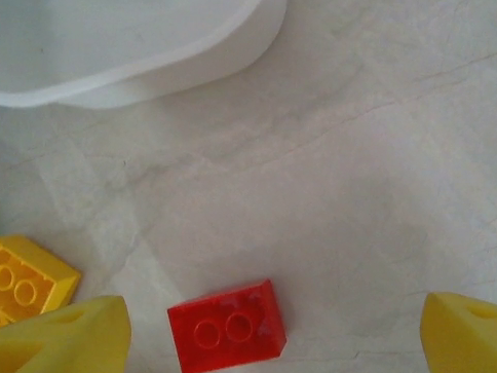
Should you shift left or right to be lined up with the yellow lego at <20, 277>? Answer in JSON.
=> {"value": "left"}
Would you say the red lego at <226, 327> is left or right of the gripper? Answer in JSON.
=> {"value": "left"}
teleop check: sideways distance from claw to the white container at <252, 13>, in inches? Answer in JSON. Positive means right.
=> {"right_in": -0.3}
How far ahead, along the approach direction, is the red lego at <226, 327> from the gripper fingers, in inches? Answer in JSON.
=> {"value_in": 2.5}
